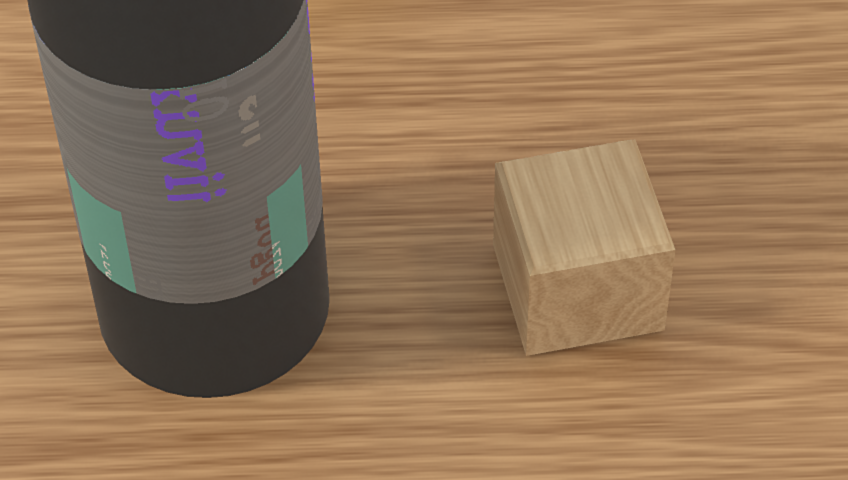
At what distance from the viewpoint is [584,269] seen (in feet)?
1.70

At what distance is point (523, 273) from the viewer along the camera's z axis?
1.719ft

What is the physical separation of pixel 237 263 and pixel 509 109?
126 millimetres

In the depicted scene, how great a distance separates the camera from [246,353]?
52.5 centimetres

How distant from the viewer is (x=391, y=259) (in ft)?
1.85

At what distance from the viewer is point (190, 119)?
45.4cm

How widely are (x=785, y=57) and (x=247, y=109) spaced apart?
204mm

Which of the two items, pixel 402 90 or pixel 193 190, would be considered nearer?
pixel 193 190

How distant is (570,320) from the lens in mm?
534

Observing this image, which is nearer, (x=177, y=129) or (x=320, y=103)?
(x=177, y=129)

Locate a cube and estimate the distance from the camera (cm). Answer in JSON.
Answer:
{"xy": [582, 246], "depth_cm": 51.9}

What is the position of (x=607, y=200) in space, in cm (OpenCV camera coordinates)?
(4.5, -1.0, 52.8)

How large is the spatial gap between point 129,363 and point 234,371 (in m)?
0.03

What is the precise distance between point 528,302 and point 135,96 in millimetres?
123

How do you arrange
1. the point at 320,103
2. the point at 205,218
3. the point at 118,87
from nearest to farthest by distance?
the point at 118,87 < the point at 205,218 < the point at 320,103

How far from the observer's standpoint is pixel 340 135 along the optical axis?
0.59 meters

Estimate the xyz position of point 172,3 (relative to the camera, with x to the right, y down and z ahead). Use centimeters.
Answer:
(-5.0, -4.7, 42.8)

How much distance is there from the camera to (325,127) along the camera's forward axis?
0.59 m
